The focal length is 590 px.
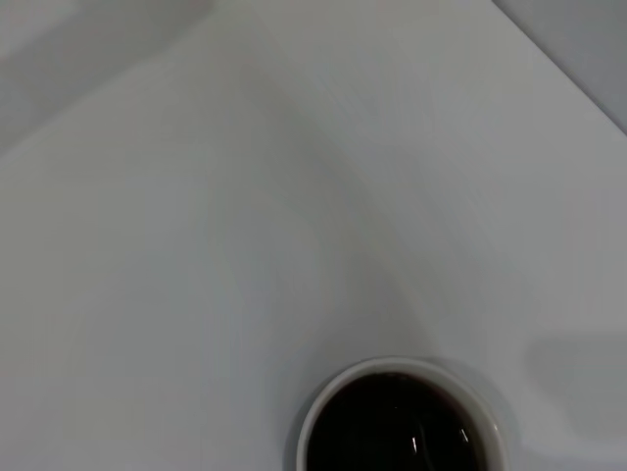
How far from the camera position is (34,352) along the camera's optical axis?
1.033ft

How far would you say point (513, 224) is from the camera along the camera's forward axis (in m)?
0.349

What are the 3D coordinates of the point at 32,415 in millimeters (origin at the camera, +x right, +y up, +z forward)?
(-145, -90, 303)

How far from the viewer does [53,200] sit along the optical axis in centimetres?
34.8

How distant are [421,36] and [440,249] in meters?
0.152

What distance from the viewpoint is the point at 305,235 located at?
0.343 meters

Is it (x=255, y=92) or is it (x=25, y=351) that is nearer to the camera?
(x=25, y=351)

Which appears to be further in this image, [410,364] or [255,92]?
[255,92]

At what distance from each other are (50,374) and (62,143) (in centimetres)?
13.8

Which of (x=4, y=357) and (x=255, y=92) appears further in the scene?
(x=255, y=92)

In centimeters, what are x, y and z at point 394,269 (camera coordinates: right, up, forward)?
(4.2, -1.8, 33.6)

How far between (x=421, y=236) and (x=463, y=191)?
0.040 m

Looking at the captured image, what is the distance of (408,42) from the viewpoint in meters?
0.396

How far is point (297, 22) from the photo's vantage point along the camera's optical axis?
40.1cm

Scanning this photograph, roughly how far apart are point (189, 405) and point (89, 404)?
0.051m

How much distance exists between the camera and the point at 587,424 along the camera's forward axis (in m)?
0.308

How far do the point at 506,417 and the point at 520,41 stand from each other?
0.243 metres

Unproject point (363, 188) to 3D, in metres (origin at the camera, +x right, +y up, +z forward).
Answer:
(0.026, 0.029, 0.355)

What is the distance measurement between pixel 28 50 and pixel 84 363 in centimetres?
21.1

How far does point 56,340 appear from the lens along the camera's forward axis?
31.7 centimetres

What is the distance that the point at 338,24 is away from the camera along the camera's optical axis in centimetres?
40.1
